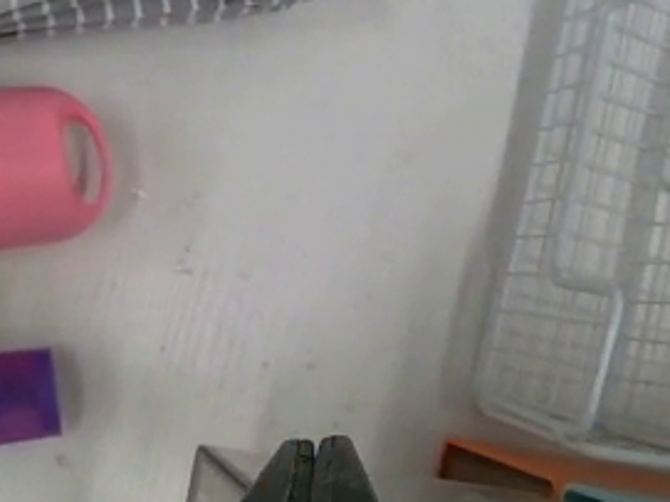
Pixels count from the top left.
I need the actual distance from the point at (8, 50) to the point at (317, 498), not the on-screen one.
8.3 in
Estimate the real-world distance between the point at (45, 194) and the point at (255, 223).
3.0 in
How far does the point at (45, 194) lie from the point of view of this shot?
10.0 in
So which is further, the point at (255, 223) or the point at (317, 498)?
the point at (255, 223)
